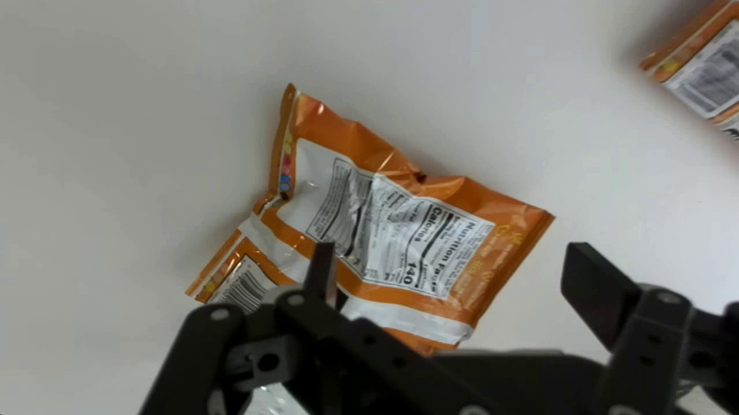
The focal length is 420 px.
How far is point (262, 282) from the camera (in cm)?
22.6
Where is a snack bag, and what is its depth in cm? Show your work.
Position in the image: (435, 237)
Endpoints: (260, 200), (483, 311)
Span in pixels = √((483 − 260)² + (311 − 200)²) = 249 px
True span ≈ 14.3 cm
Depth = focal length × true span ÷ span in pixels = 420 × 14.3 ÷ 249 = 24.1 cm
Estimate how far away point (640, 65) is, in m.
0.207
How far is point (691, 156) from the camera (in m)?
0.236
